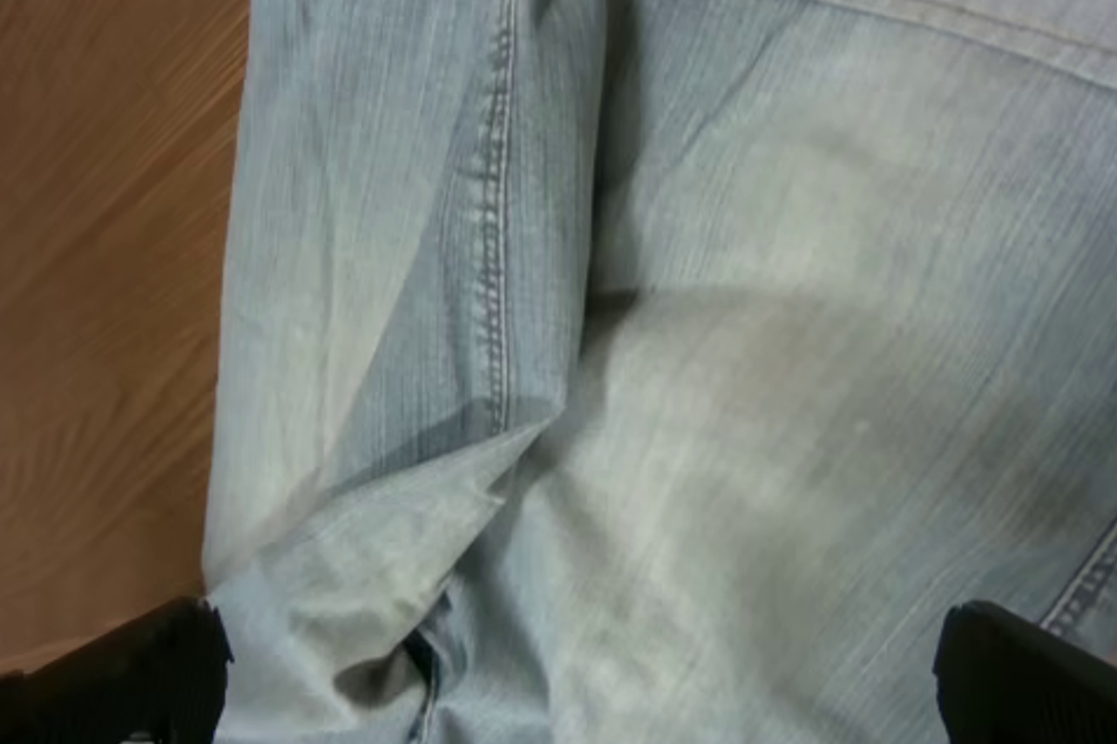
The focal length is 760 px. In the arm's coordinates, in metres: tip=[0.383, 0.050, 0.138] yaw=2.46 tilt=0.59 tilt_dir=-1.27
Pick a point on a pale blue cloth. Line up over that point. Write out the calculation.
Pale blue cloth: at (782, 254)
Going straight down, the gripper lands at: (825, 435)
Offset right in the picture: about -0.015 m
Offset up in the picture: about 0.051 m
Picture right, in the arm's axes = (cos(yaw), sin(yaw)) = (cos(2.46), sin(2.46)) = (-0.777, 0.630)
Picture up, in the arm's axes = (-sin(yaw), cos(yaw)) = (-0.630, -0.777)
Move = offset right * picture right + offset up * picture up = -0.015 * (-0.777, 0.630) + 0.051 * (-0.630, -0.777) = (-0.020, -0.049) m
Target = tip + move = (0.383, 0.050) + (-0.020, -0.049) = (0.363, 0.001) m
Length of the move = sqrt((-0.020)^2 + (-0.049)^2) = 0.053 m
Lined up before the move (within 0.02 m)? 0.053 >= 0.02, so no
